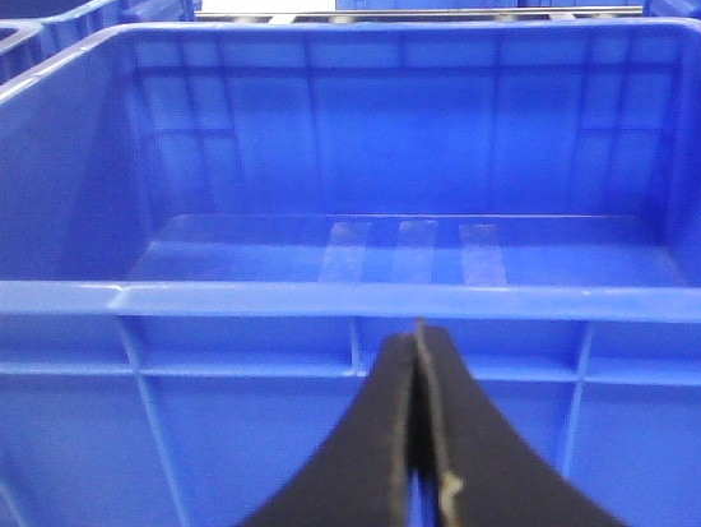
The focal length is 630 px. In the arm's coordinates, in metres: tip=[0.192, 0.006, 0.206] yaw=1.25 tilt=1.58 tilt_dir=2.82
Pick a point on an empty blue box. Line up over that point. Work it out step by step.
Empty blue box: at (256, 299)
Going straight down, the gripper lands at: (424, 482)
Error right in the image ≈ -0.047 m
Error up in the image ≈ 0.066 m
Image right, in the arm's axes = (cos(yaw), sin(yaw)) = (cos(1.25), sin(1.25)) = (0.315, 0.949)
Image up, in the arm's axes = (-sin(yaw), cos(yaw)) = (-0.949, 0.315)
Move = error right × image right + error up × image up = -0.047 × (0.315, 0.949) + 0.066 × (-0.949, 0.315) = (-0.077, -0.024) m
Target = tip + move = (0.192, 0.006) + (-0.077, -0.024) = (0.115, -0.018) m
Distance to move = √((-0.077)² + (-0.024)²) = 0.081 m
Lined up before moving (within 0.02 m)? 0.081 ≥ 0.02, so no
